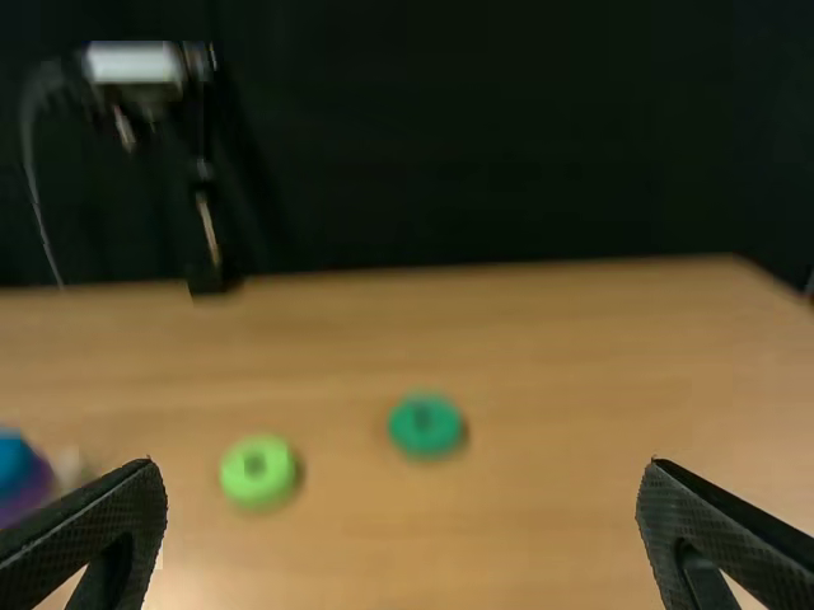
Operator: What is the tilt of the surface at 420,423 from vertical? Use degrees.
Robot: roughly 88°
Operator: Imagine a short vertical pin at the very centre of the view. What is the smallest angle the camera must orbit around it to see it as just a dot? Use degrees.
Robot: roughly 60°
